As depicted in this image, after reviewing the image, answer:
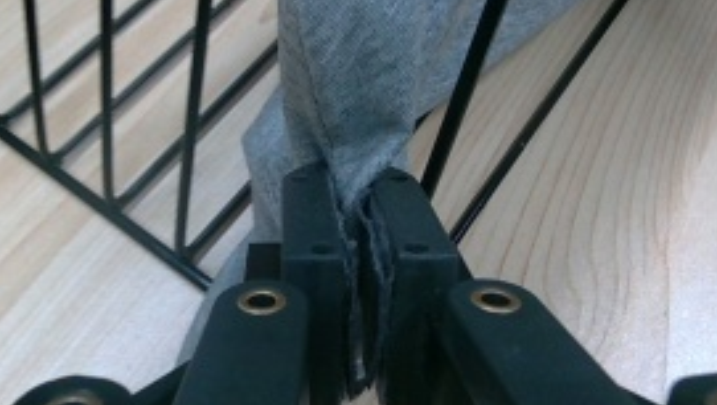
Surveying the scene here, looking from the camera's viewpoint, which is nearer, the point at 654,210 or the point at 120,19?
the point at 654,210

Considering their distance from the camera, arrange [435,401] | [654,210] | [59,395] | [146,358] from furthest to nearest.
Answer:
[654,210] → [146,358] → [435,401] → [59,395]

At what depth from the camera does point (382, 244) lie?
0.308 ft

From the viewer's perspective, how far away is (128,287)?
17.1 centimetres

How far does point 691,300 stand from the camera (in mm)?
169

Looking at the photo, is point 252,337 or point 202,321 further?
point 202,321

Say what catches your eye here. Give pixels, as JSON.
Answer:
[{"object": "rack", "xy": [101, 64]}]

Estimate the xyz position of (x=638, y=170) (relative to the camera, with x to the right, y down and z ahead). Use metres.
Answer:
(0.088, -0.010, 0.191)

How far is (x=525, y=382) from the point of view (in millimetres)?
62

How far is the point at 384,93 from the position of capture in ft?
0.363

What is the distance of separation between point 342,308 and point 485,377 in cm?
2.7

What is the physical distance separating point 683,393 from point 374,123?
0.228ft

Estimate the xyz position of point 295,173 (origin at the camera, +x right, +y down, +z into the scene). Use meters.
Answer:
(-0.013, -0.006, 0.115)

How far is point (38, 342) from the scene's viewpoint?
16.2cm

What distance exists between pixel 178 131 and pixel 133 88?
2.8 cm

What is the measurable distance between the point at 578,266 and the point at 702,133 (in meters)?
0.067

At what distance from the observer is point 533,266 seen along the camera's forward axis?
0.174m

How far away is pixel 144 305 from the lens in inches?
6.61
